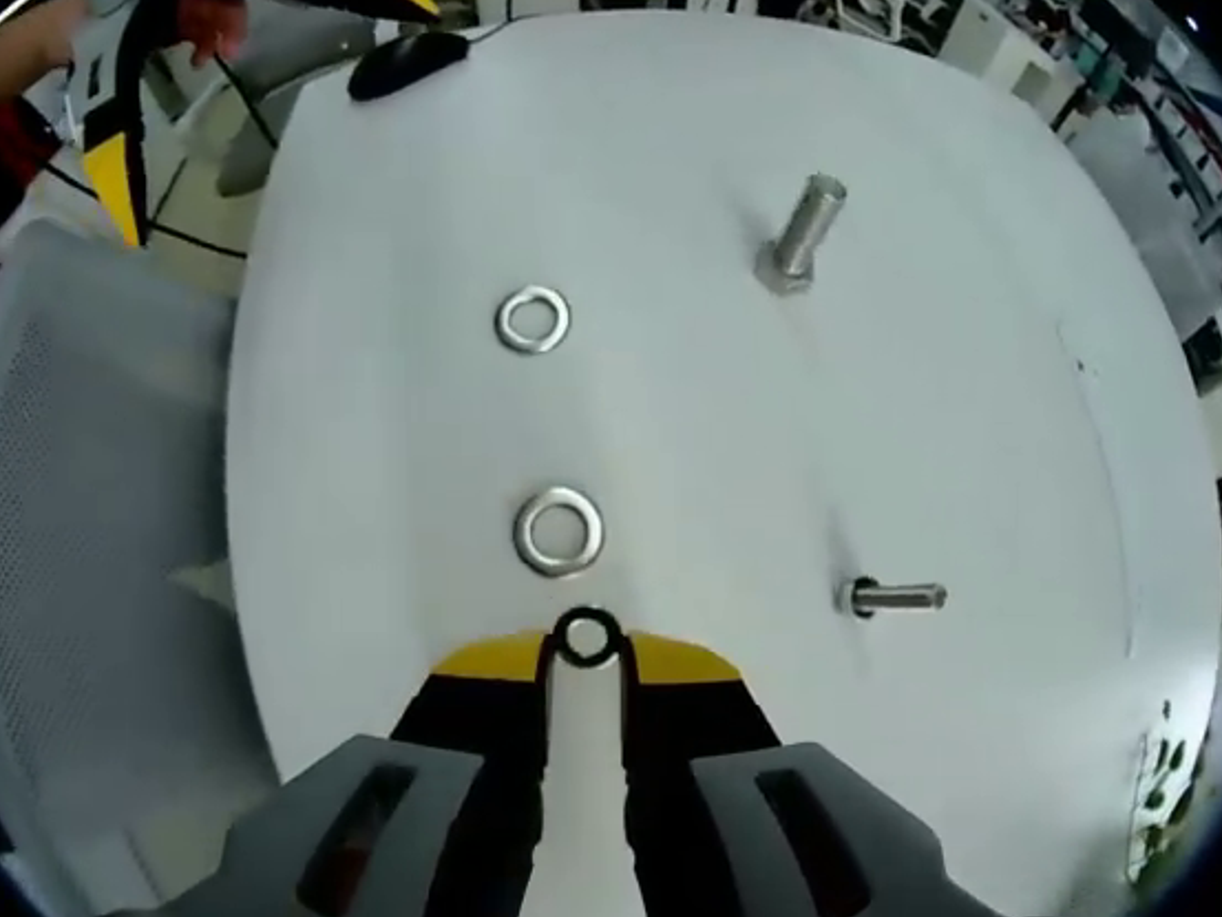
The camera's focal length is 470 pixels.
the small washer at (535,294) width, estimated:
33 mm
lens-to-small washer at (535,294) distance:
211 mm
